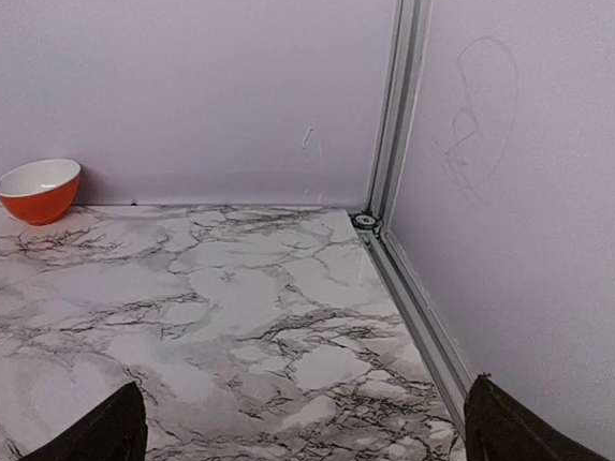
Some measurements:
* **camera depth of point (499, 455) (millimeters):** 78
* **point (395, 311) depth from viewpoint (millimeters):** 322
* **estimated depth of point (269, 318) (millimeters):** 300
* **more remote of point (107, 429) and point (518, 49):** point (518, 49)
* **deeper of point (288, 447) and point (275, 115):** point (275, 115)
